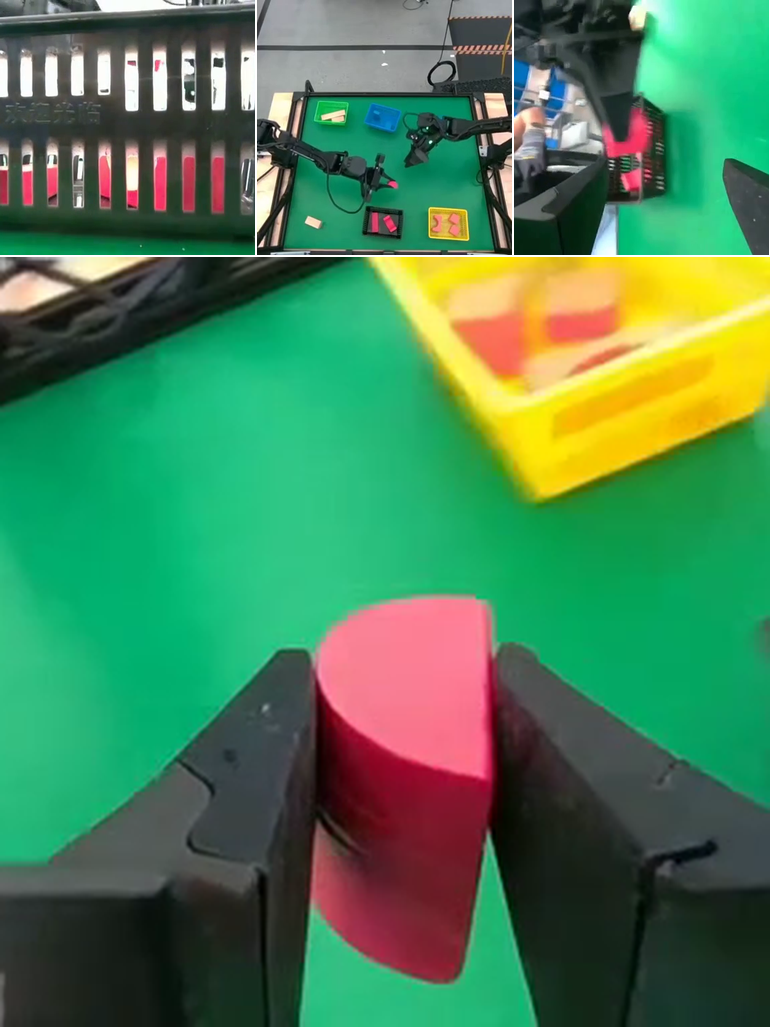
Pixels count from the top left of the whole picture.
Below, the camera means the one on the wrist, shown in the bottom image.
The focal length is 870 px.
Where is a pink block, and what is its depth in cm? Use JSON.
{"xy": [405, 766], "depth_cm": 8.4}
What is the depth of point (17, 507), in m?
0.41
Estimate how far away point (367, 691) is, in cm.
9.2
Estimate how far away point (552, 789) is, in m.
0.08
